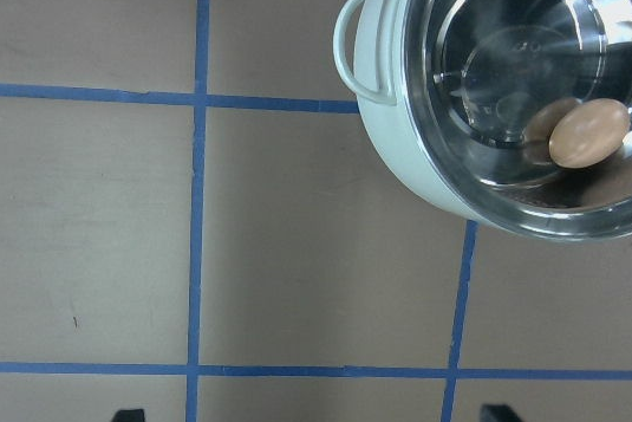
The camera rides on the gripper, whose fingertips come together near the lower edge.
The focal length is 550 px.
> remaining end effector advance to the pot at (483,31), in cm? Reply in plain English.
The approach depth from the fingertips to the pot at (483,31) is about 26.2 centimeters.
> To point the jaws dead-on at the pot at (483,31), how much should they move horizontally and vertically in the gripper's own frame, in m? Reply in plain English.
The alignment correction needed for the pot at (483,31) in the gripper frame is 0.149 meters to the right and 0.173 meters up.
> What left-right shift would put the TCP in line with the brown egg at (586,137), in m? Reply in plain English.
Seen from the wrist camera, the brown egg at (586,137) is offset from the fingertips by 0.218 meters to the right.
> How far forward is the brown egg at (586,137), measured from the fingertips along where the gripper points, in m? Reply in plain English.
Along the tool axis, the brown egg at (586,137) sits beyond the tool tip by 0.241 meters.
